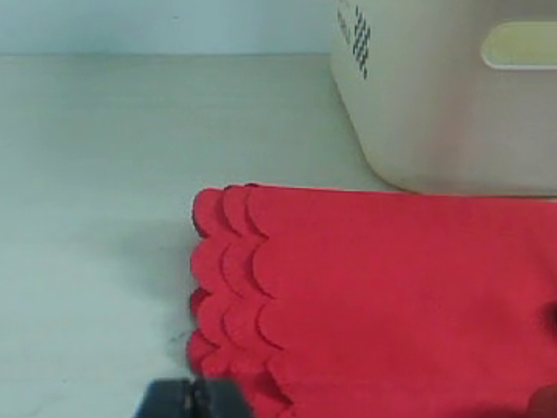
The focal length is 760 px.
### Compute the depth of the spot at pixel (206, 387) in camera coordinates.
Close to 0.111 m.

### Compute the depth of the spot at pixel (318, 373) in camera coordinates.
Close to 0.354 m.

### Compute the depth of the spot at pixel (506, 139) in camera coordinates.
Close to 0.467 m.

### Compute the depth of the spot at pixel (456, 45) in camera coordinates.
Close to 0.429 m.

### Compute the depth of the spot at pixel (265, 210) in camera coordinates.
Close to 0.424 m.

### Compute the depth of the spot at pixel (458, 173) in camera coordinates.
Close to 0.480 m.

